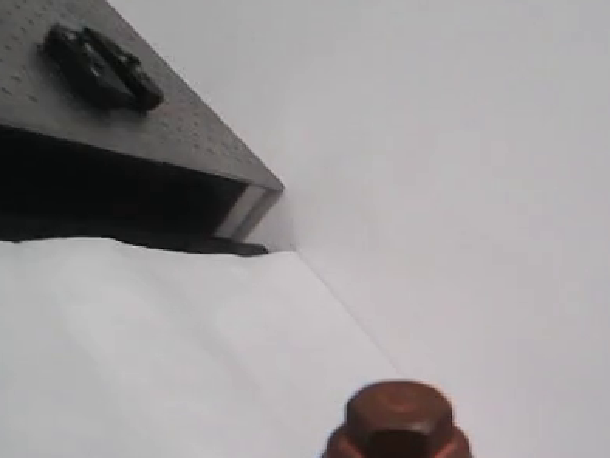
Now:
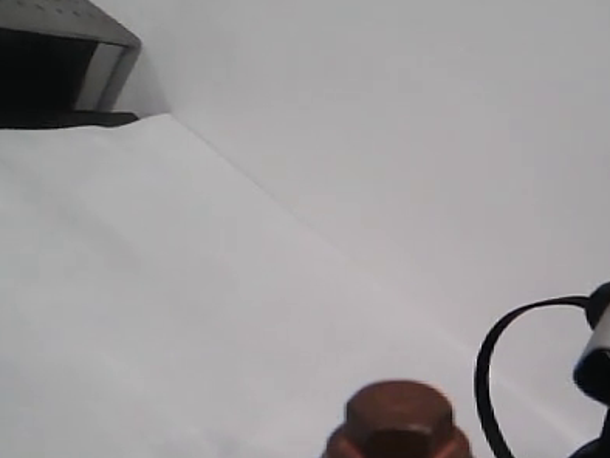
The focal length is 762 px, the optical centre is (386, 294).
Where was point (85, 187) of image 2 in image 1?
[218, 310]
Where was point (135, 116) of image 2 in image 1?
[265, 250]
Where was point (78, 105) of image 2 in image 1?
[217, 234]
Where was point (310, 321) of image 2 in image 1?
out of view
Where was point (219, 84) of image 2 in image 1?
[344, 233]
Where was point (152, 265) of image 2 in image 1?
[264, 390]
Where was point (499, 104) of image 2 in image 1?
[600, 293]
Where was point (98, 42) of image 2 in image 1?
[248, 184]
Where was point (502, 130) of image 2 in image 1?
[600, 317]
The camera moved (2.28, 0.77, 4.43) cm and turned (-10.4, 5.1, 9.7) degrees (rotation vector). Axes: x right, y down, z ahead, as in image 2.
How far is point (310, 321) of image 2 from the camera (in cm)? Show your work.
In image 1: out of view, so can't triangulate
Depth by eye ≈ 61.4 cm
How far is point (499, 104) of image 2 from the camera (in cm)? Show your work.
In image 1: (600, 293)
Lens distortion: small
With the camera's turn undone = (600, 293) rotated by (10.4, -5.1, -9.7) degrees = (517, 124)
Disparity in y = 124 − 104 = 20 px
Pixels from centre = 124 − 294 = -170 px
Depth = (focal length × move down − pixels from centre × move ahead) / disparity = (762 × 0.77 − (-170) × 4.43) / 20 = (586.74 − (-753.1)) / 20 = 1339.84 / 20 = 67.0 cm
